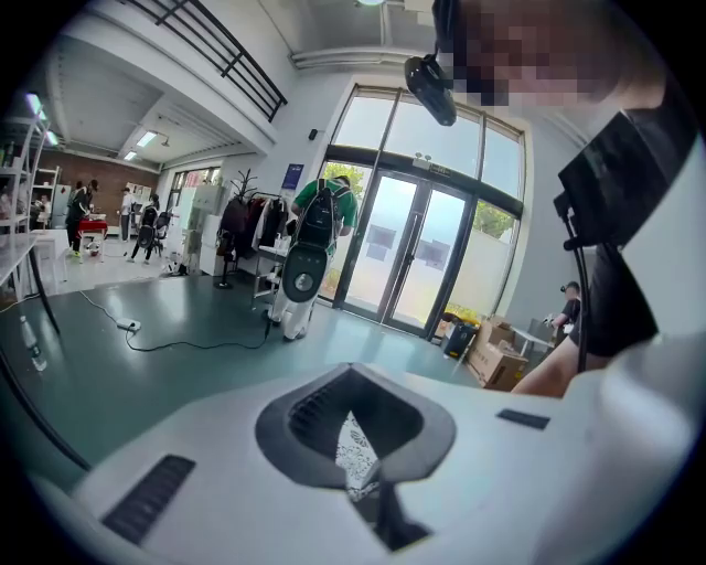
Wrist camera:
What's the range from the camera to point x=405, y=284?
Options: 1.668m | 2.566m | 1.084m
2.566m
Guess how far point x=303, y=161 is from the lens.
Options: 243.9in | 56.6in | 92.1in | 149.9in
92.1in
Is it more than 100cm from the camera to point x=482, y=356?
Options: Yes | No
Yes
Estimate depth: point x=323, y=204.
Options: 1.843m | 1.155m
1.155m
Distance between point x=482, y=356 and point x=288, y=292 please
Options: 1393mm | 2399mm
2399mm
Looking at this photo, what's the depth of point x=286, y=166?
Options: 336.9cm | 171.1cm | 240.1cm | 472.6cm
240.1cm
